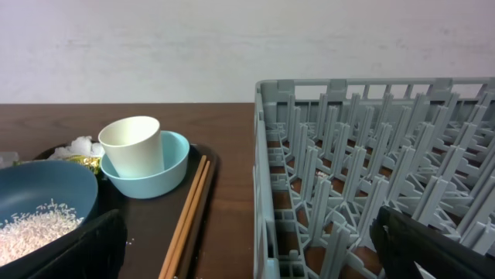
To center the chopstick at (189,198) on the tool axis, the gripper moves 7.5 cm to the left and 13.9 cm down.
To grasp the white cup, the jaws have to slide left.
